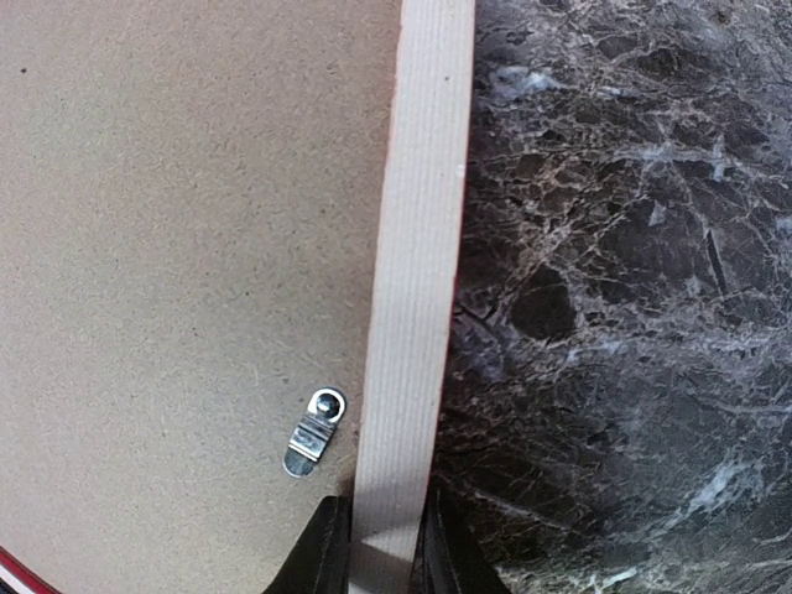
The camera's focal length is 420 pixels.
### Before approaching the silver clip, how far must I move horizontally and vertically to be lined up?
Left 1.9 cm; up 1.1 cm

### What is the remaining forward travel for the fingers to reach the silver clip?
1.6 cm

